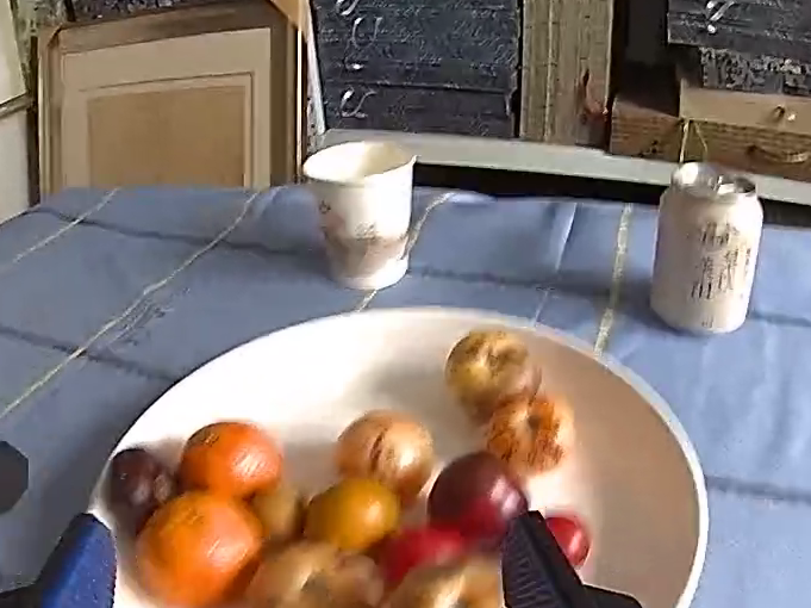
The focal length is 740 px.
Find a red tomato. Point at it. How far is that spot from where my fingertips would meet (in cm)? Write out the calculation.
Where the fingertips would meet: at (318, 541), depth ≈ 12.9 cm
Red tomato: at (403, 539), depth ≈ 26.4 cm
Forward = object depth − fingertip depth = 26.4 − 12.9 = 13.5 cm
Right of the fingertips ≈ 3.2 cm
Down from the fingertips ≈ 3.8 cm
Distance = √(forward² + right² + down²) = √(13.5² + 3.2² + 3.8²) = 14.4 cm
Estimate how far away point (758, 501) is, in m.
0.292
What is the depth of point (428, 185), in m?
1.427
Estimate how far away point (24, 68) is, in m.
1.529
